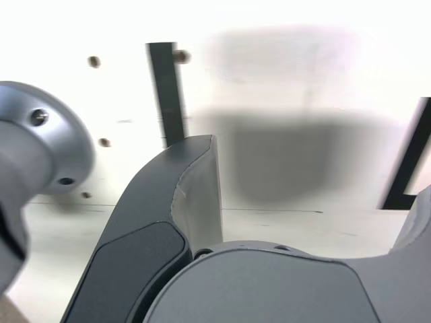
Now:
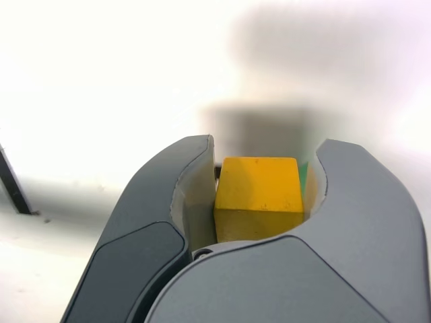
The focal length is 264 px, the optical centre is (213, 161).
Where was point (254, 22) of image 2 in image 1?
out of view
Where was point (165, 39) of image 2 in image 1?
out of view
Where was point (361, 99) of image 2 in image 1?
out of view
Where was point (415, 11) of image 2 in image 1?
out of view
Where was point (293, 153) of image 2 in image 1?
out of view
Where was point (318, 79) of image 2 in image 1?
out of view
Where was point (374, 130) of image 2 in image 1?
out of view
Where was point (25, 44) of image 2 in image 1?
out of view
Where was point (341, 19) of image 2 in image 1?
out of view
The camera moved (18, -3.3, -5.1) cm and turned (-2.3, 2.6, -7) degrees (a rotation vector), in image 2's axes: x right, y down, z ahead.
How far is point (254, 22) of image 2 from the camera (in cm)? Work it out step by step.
Same point in image 1: out of view, so can't triangulate
Depth ≈ 16.6 cm
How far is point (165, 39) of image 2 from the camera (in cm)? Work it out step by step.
Same point in image 1: out of view, so can't triangulate
Depth ≈ 17.8 cm
